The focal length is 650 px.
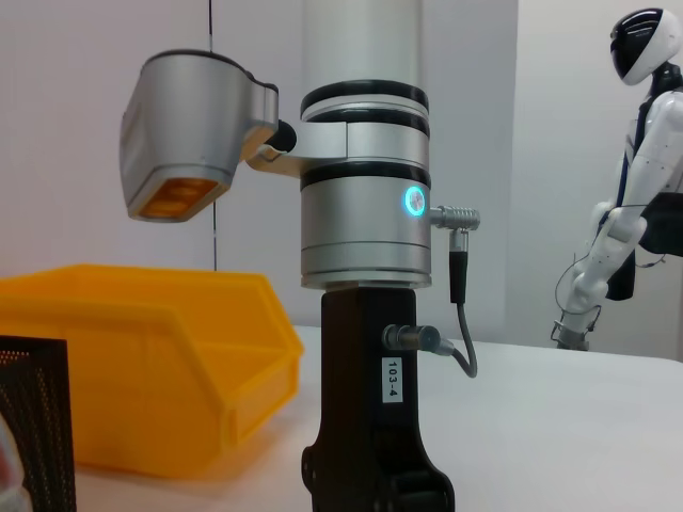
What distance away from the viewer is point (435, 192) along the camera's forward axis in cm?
82.2

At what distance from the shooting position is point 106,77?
0.74 m

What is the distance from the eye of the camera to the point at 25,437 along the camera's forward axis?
1.091 feet

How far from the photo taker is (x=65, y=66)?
757mm

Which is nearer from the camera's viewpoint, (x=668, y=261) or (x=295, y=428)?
(x=295, y=428)

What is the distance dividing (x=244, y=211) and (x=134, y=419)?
1.664 ft

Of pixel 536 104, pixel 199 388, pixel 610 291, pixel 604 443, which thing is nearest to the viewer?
pixel 199 388

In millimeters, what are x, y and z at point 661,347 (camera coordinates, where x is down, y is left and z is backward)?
(316, -1168, -2351)

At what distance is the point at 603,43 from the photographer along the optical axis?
7.175 feet

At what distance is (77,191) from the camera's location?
0.78 m

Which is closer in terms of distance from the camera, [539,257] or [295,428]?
[295,428]

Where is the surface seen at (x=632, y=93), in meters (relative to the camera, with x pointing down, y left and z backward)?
(-0.553, -0.991, -2.187)

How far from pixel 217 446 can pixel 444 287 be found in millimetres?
478

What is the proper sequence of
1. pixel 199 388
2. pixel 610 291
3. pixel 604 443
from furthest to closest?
pixel 610 291, pixel 604 443, pixel 199 388

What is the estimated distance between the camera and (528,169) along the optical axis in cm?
231.5

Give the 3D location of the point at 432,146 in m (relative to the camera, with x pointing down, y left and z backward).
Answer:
(-0.141, -0.123, -0.814)

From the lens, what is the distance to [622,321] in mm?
2379

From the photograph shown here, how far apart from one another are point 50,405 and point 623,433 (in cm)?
41.7

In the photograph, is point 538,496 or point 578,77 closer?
point 538,496

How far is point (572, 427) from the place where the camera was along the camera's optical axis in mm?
527

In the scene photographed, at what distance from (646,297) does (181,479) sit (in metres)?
2.26

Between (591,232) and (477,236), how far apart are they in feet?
4.47

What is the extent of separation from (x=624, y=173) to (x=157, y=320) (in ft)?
5.91
